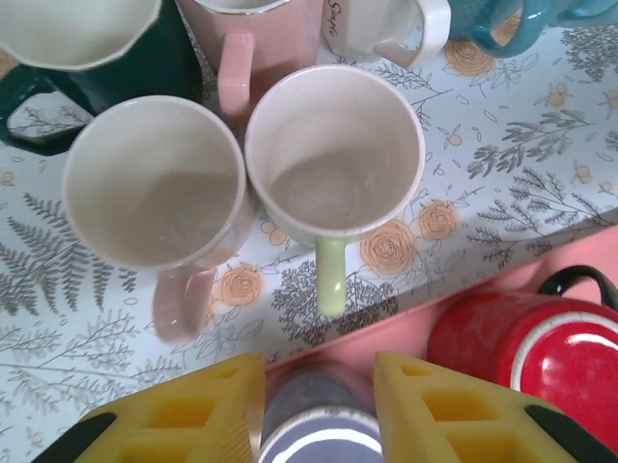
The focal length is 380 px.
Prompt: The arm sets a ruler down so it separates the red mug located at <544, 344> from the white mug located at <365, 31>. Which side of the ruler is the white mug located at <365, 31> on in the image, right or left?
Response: left

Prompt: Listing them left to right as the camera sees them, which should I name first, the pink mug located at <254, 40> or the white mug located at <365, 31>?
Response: the pink mug

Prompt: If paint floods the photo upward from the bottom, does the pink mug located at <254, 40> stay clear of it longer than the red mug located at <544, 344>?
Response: yes

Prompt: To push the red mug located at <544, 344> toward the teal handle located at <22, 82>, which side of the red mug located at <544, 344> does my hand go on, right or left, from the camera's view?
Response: right

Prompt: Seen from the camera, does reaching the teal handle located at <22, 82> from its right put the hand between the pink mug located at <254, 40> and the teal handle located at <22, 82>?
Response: yes

